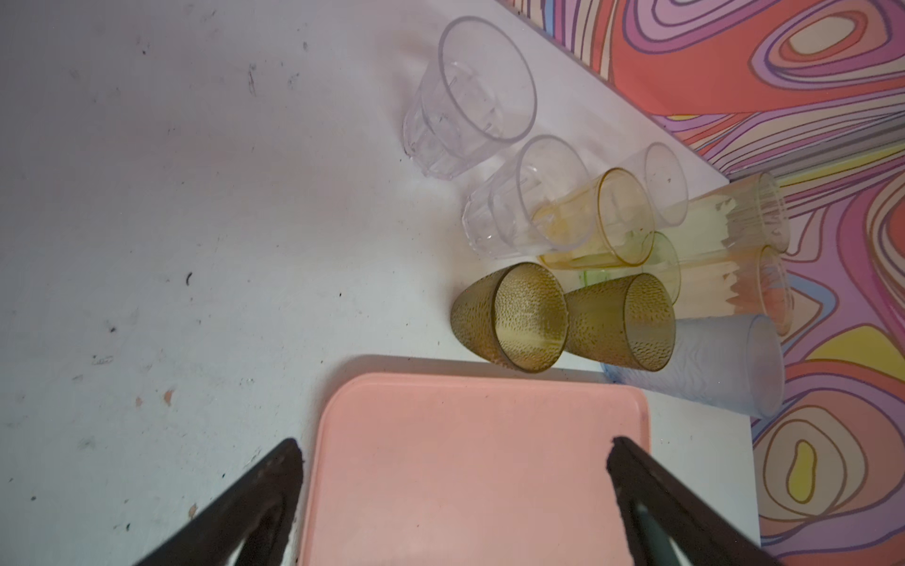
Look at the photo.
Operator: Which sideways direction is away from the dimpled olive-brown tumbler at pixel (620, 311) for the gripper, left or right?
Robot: left
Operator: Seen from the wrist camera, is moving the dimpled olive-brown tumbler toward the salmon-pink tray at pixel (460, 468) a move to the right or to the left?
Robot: left
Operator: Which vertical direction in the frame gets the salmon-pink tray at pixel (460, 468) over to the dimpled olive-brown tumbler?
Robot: up
